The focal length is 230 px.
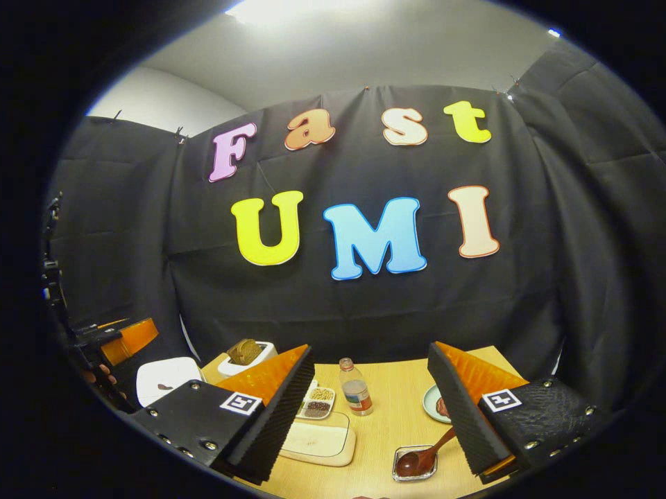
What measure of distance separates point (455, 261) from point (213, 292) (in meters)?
1.03

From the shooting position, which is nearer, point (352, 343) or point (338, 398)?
point (338, 398)

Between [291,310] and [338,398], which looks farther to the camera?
[291,310]

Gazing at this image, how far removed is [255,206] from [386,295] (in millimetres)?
665

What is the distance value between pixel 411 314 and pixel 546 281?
58.4cm

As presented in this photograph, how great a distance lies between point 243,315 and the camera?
893 mm

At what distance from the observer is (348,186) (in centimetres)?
83.4

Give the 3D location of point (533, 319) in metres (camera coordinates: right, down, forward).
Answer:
(0.767, 0.319, 0.566)

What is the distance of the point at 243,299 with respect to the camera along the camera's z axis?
895 mm

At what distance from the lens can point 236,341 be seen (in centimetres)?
89.8

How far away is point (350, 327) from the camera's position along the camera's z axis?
0.81 metres

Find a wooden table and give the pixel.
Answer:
[389,430]

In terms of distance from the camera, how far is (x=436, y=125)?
787mm

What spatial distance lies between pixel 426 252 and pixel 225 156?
3.431ft

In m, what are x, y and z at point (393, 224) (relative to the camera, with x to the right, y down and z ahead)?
(0.220, -0.103, 0.791)

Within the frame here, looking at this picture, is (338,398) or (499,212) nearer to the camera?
(338,398)

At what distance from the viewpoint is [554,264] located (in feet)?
1.82

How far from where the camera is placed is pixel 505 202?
67.5cm
